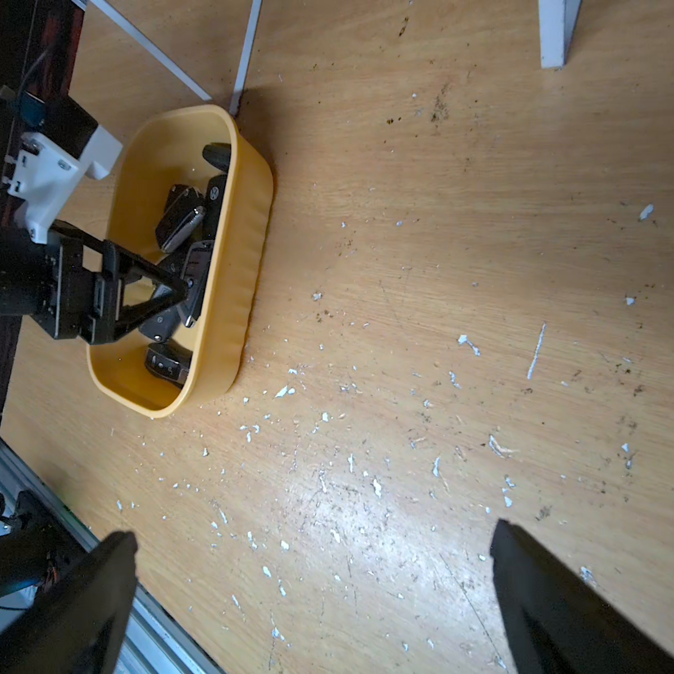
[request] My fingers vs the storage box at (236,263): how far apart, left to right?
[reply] Left by 6 cm
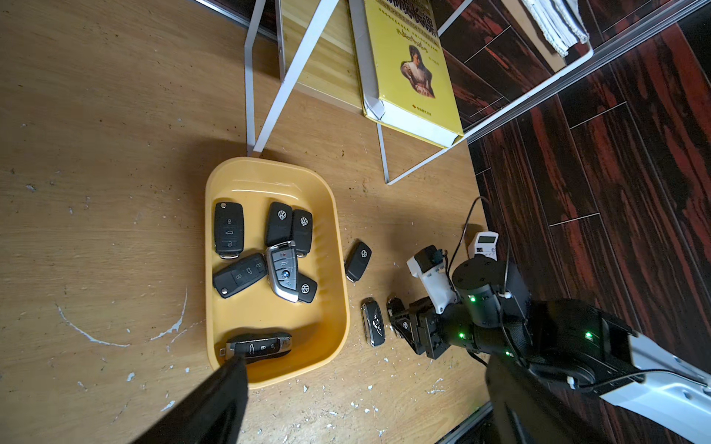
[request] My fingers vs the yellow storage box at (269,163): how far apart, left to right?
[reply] Left by 13 cm
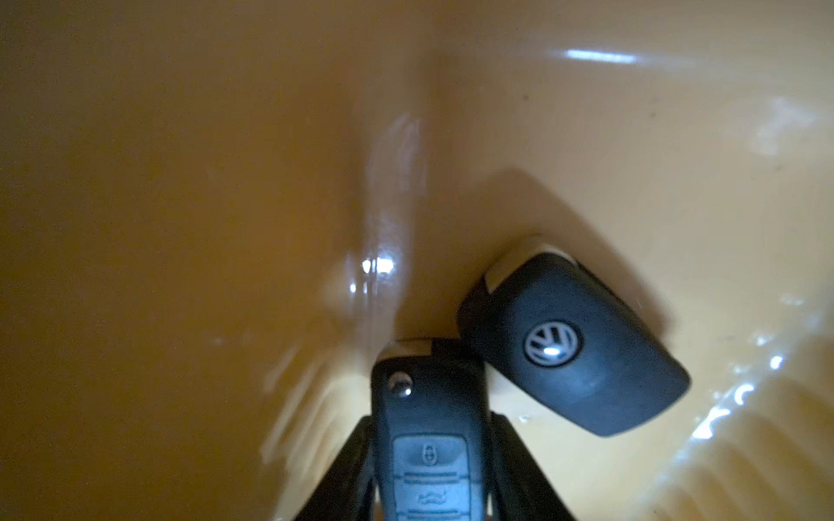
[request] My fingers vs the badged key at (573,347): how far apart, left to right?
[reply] Right by 4 cm
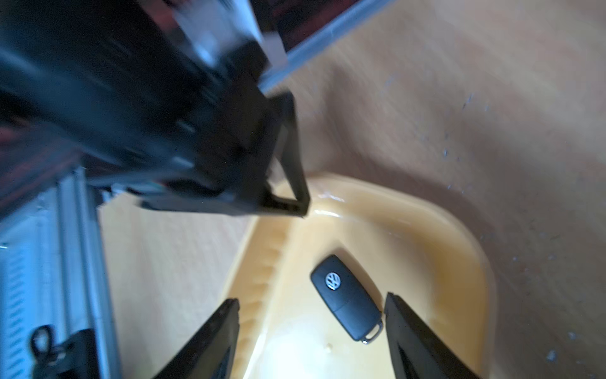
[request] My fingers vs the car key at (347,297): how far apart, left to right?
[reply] Right by 3 cm
